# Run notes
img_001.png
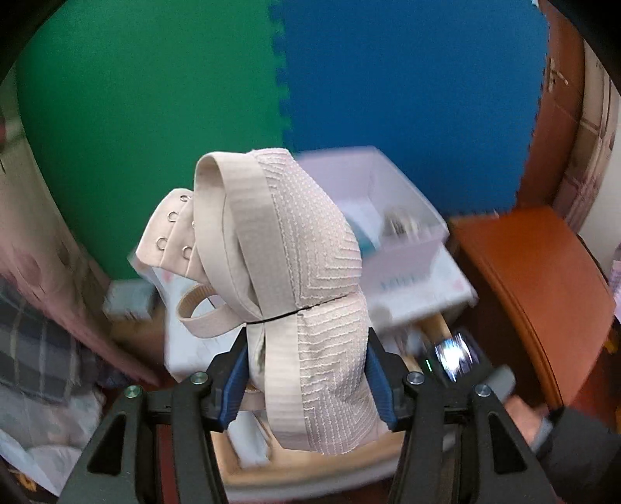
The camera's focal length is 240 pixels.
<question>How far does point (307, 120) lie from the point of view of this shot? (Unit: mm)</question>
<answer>About 458 millimetres</answer>
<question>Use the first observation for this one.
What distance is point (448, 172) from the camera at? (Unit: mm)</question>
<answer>About 606 millimetres</answer>
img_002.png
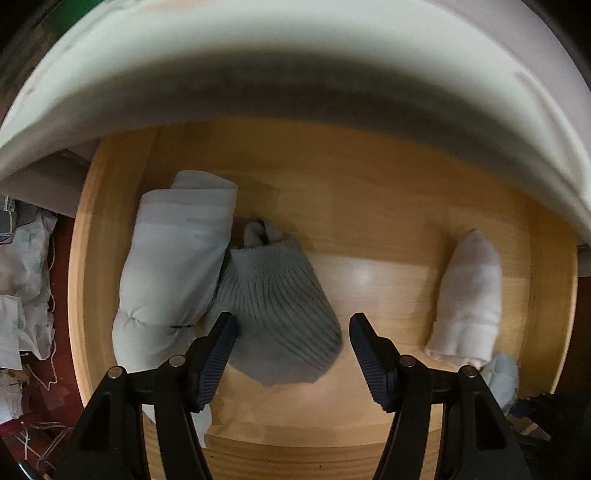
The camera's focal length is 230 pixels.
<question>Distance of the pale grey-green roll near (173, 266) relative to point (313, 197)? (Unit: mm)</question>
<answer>About 102 millimetres</answer>
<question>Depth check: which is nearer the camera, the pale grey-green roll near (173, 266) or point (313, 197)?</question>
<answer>The pale grey-green roll near (173, 266)</answer>
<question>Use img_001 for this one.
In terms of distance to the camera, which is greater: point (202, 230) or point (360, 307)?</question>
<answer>Point (360, 307)</answer>
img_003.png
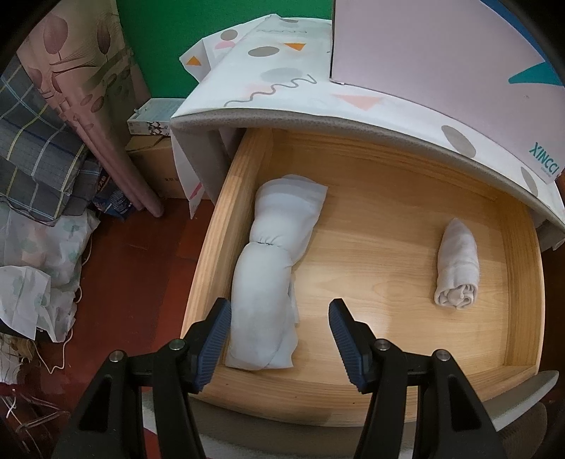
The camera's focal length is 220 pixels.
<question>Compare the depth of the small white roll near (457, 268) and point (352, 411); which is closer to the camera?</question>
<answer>Point (352, 411)</answer>
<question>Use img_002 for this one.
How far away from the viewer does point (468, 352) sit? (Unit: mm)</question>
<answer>About 96 millimetres</answer>
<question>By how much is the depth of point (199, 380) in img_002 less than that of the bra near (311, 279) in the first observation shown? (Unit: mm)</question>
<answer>27 millimetres</answer>
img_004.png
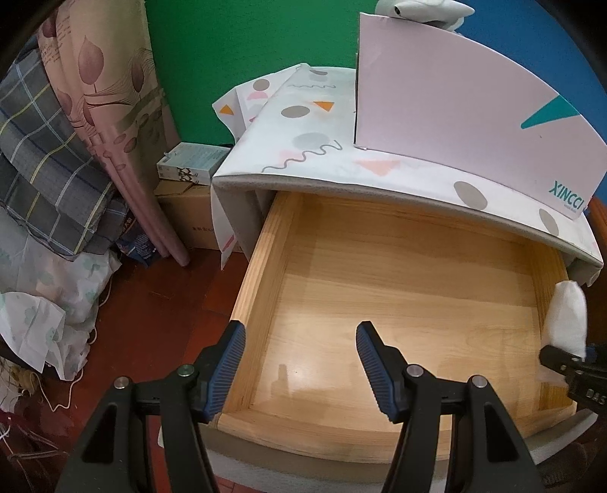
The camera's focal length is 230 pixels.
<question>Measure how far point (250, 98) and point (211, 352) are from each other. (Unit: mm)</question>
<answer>About 429 millimetres</answer>
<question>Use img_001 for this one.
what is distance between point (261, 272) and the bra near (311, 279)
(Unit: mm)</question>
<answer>About 20 millimetres</answer>
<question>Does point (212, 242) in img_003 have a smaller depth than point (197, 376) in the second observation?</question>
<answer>No</answer>
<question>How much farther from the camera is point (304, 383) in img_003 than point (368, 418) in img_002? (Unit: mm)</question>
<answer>26 millimetres</answer>
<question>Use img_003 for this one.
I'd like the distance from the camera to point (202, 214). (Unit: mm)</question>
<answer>About 608 millimetres</answer>
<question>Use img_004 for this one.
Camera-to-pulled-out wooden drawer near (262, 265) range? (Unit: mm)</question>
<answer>About 201 millimetres</answer>
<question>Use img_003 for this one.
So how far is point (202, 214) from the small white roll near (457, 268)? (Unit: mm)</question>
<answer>About 613 millimetres</answer>
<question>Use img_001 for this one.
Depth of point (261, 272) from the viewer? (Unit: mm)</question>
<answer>About 84 millimetres</answer>
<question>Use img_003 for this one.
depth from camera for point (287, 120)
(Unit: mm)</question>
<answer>About 113 millimetres</answer>
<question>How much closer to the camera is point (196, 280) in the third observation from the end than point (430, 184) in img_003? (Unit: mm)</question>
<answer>138 millimetres</answer>
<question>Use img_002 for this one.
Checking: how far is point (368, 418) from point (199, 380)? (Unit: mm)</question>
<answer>About 151 millimetres</answer>
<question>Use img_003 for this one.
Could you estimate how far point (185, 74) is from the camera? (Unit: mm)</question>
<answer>About 400 millimetres</answer>
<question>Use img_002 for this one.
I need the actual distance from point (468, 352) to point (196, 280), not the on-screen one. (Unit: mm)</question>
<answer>About 163 millimetres</answer>
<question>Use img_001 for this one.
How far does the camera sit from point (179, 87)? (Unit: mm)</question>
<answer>About 333 millimetres</answer>
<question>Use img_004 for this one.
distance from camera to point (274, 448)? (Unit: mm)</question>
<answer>About 122 millimetres</answer>
